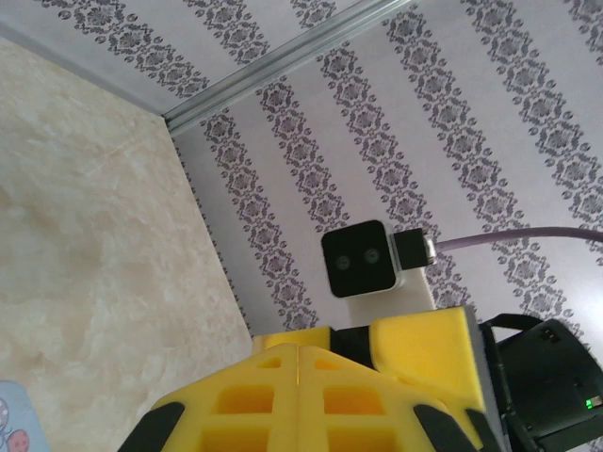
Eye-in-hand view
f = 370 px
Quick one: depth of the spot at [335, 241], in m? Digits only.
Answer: 0.222
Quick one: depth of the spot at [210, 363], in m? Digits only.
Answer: 0.504
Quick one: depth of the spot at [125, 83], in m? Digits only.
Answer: 0.615
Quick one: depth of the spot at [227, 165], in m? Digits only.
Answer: 0.754
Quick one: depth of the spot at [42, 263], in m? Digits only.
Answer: 0.329
